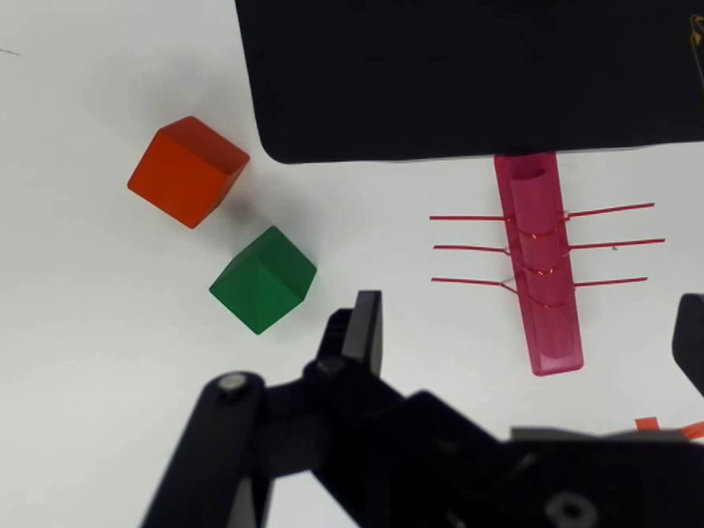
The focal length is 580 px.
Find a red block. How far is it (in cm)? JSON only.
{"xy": [193, 163], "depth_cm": 36.4}
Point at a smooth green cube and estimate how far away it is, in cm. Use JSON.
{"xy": [262, 282], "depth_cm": 40.1}
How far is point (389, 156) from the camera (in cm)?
41.1
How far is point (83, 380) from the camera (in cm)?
49.9
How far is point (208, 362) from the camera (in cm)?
49.0
